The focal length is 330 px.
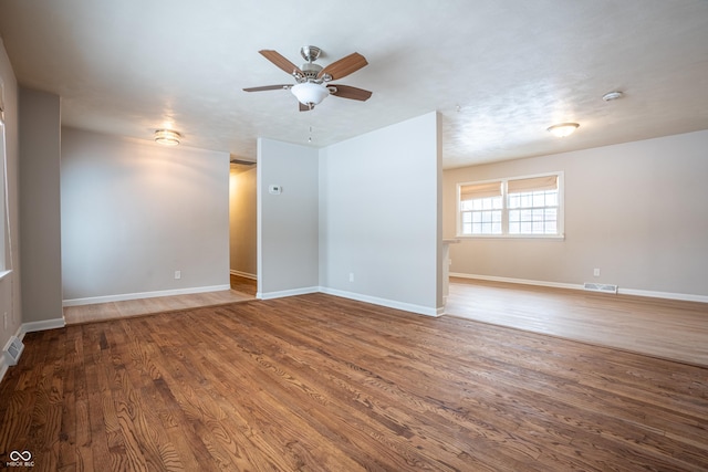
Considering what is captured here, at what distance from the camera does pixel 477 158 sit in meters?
6.91

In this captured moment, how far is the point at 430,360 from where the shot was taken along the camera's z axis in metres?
2.80

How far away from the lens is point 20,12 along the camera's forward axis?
229cm

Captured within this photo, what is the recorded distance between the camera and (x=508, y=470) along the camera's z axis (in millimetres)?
1504

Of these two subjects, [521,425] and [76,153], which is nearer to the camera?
[521,425]

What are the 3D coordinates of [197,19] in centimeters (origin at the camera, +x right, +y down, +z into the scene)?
(-112, -156, 236)

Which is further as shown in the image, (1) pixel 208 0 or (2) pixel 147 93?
(2) pixel 147 93

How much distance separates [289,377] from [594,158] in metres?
6.57

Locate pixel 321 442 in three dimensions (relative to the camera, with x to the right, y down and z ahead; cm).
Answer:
(-17, 108, 171)

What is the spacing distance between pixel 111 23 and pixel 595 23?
3.56 m

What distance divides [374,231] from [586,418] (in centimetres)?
353

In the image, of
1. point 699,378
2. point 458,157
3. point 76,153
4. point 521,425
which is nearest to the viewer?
point 521,425

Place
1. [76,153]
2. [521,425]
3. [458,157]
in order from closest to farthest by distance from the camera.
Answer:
[521,425] < [76,153] < [458,157]

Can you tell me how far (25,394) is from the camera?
2.21 meters

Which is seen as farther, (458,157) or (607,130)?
(458,157)

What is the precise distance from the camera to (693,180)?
5.15 metres

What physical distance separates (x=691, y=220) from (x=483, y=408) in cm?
565

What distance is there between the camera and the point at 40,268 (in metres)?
3.62

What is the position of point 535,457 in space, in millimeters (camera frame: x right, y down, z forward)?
(886, 1077, 1596)

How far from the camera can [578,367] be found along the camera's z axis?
8.73ft

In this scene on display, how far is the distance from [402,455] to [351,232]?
410 centimetres

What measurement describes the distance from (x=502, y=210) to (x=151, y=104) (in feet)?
22.2

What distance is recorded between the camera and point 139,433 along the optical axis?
5.84ft
